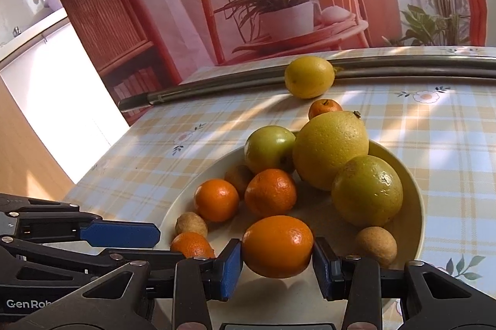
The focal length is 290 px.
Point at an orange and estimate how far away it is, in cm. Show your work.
Location: (276, 246)
Endpoints: (275, 278), (279, 215)
Span in pixels = sqrt((279 - 275)^2 + (278 - 215)^2) = 63 px
Physical span: about 3.0 cm
Depth = focal length * physical span / span in pixels = 290 * 3.0 / 63 = 13.8 cm
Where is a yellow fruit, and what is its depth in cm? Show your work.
Location: (309, 76)
Endpoints: (284, 77), (334, 77)
Span in pixels = 334 - 284 = 50 px
Physical span: about 6.1 cm
Depth = focal length * physical span / span in pixels = 290 * 6.1 / 50 = 35.4 cm
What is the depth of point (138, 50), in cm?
62.1
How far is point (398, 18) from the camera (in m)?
0.696
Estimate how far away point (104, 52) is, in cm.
59.8
